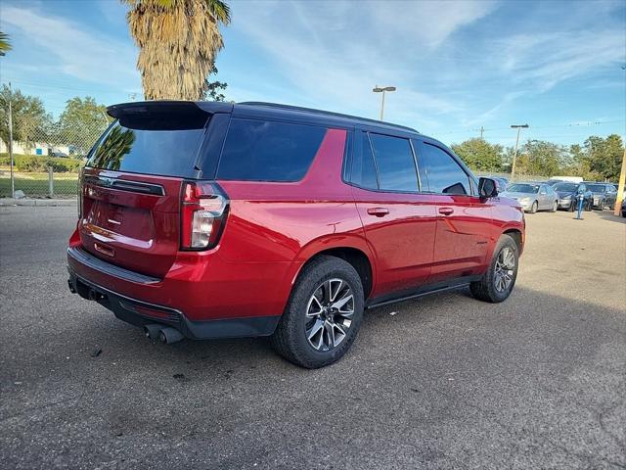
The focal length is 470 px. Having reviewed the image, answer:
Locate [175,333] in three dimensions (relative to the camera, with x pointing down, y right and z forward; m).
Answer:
(0.60, -0.84, 2.90)

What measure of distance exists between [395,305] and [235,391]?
2.60 m

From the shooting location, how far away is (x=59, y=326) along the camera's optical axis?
13.4ft

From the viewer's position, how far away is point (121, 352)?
11.9 ft

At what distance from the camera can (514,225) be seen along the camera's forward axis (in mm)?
5648

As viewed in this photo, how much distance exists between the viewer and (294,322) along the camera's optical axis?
328 centimetres

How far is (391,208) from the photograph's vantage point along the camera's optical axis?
3914 mm

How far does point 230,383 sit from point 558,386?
2.39m

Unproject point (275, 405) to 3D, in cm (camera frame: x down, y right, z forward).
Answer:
(108, -24, 299)

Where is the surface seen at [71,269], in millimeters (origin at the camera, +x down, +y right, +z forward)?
(263, -1823, 3564)

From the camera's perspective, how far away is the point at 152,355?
3602mm

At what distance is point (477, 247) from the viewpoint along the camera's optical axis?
5.06 metres

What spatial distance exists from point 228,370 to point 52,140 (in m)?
15.2

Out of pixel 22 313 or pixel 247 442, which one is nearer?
pixel 247 442

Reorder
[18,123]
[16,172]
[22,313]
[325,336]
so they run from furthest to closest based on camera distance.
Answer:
[18,123]
[16,172]
[22,313]
[325,336]

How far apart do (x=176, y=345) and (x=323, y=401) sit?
1.41m

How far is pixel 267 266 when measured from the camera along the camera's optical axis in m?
3.04

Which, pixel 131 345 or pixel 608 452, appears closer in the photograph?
pixel 608 452

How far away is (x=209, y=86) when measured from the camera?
23297 millimetres

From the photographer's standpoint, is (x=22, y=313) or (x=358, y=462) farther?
(x=22, y=313)

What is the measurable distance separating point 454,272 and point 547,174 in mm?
82968

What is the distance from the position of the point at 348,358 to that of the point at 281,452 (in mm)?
1352

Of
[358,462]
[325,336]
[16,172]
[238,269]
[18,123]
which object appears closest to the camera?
[358,462]
